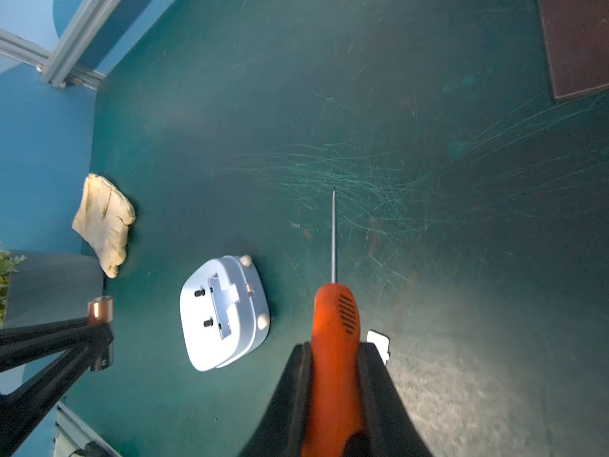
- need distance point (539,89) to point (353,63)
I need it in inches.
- Roughly 5.7 inches.
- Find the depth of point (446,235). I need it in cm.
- Roughly 17.4 centimeters from the viewpoint.
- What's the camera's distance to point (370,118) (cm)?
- 21.4 centimeters or so.
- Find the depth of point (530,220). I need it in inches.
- 5.8 inches.
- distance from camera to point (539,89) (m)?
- About 0.146 meters from the camera.
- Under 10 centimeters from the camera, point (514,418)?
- no
